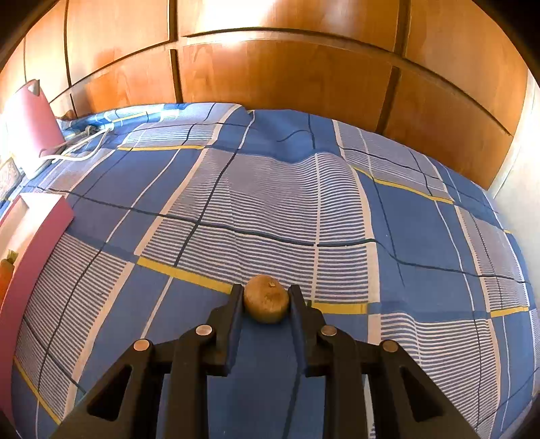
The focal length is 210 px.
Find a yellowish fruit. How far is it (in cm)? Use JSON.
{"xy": [265, 296], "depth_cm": 10.5}
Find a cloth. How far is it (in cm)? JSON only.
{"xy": [194, 200], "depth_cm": 17.8}
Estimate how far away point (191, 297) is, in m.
0.12
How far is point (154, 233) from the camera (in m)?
0.15
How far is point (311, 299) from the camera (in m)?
0.12
